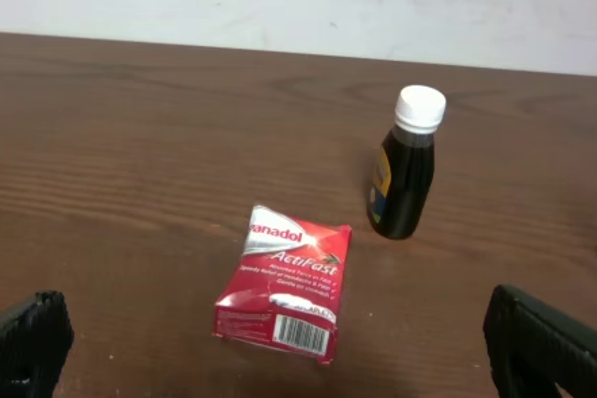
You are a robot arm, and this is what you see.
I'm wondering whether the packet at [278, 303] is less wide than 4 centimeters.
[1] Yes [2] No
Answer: [2] No
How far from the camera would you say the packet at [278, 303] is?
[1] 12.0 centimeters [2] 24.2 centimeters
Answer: [2] 24.2 centimeters
